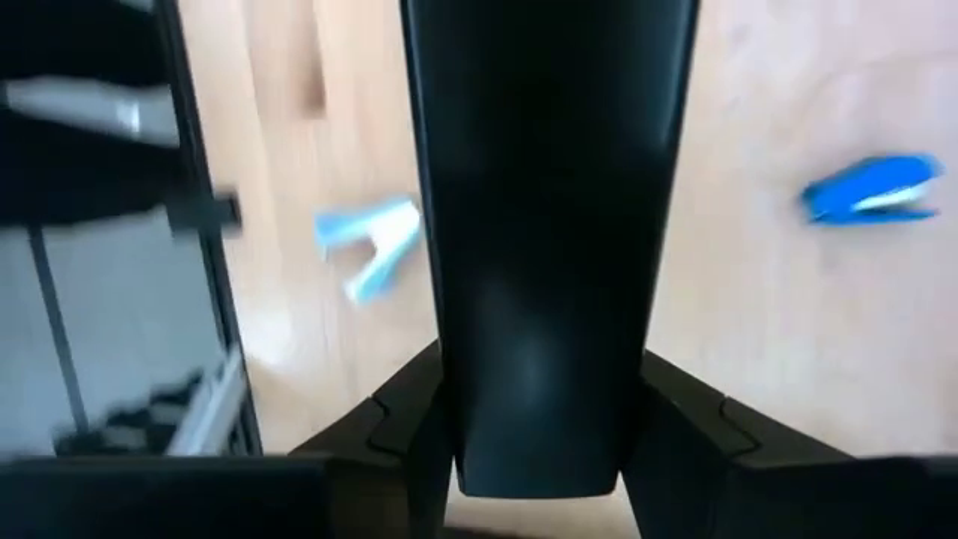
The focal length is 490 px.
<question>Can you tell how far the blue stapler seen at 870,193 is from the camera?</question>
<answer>About 178 millimeters</answer>
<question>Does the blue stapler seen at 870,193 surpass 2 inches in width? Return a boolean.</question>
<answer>False</answer>
